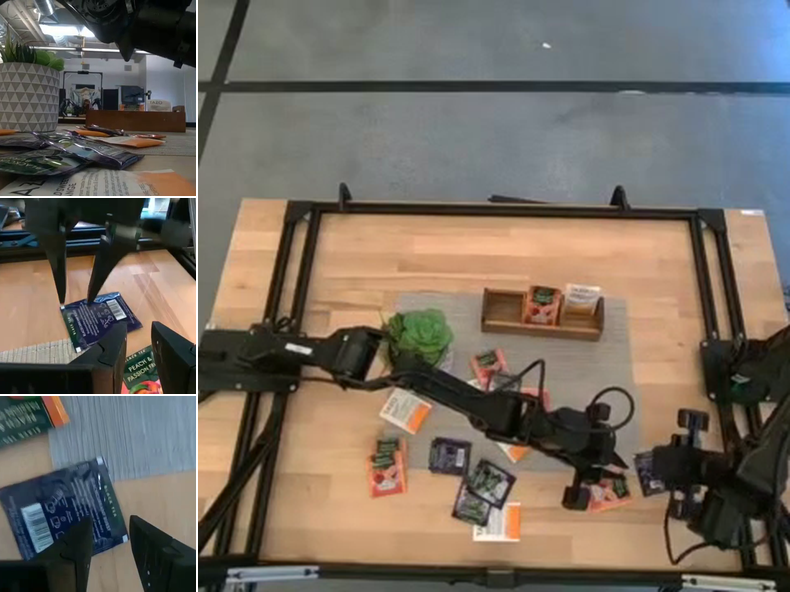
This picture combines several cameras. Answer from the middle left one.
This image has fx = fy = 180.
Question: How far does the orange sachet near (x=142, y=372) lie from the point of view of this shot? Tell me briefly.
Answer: It's roughly 152 millimetres from the lens.

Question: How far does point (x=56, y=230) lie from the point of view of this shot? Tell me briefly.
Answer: It's roughly 149 millimetres from the lens.

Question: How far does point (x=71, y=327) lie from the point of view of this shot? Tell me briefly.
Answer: It's roughly 192 millimetres from the lens.

